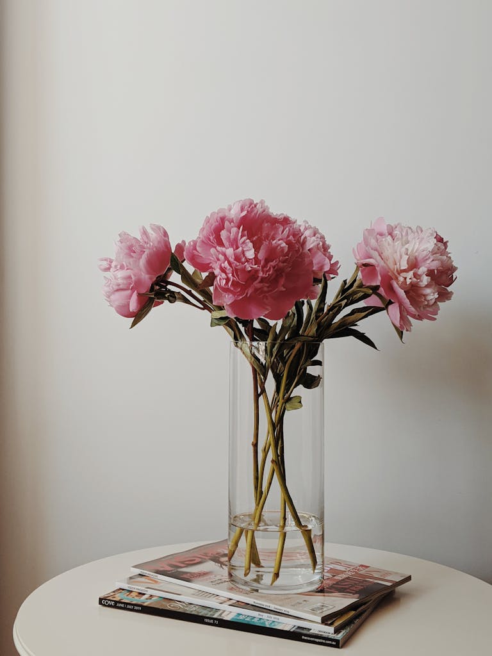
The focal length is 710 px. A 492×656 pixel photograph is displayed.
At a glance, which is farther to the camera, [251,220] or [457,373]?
[457,373]

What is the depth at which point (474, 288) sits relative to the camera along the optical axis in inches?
44.4

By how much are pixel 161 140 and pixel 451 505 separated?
0.80 metres

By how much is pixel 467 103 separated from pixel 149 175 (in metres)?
0.56

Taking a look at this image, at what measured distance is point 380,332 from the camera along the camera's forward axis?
3.84ft

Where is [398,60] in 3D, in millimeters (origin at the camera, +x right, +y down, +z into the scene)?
(249, -436, 1159)

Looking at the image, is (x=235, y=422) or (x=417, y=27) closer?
(x=235, y=422)

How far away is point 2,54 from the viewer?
1362mm

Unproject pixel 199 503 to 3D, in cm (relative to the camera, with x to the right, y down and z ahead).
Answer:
(-8, 31, 126)

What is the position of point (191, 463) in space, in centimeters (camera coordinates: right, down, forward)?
(-10, 24, 127)

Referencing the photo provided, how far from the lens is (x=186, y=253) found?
2.68 feet

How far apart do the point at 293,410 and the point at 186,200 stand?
1.79 ft

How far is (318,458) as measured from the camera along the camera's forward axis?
888 millimetres

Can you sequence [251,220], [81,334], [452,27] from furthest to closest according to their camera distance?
[81,334] → [452,27] → [251,220]

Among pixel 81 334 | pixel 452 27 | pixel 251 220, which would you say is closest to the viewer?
pixel 251 220

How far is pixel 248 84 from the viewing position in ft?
4.06

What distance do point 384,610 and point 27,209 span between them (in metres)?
0.97

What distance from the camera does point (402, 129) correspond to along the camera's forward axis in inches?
45.6

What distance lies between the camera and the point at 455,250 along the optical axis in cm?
113

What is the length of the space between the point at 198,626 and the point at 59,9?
1120 mm

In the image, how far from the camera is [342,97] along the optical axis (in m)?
1.19

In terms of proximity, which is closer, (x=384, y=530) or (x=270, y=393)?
(x=270, y=393)

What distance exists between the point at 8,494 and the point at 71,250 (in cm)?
49
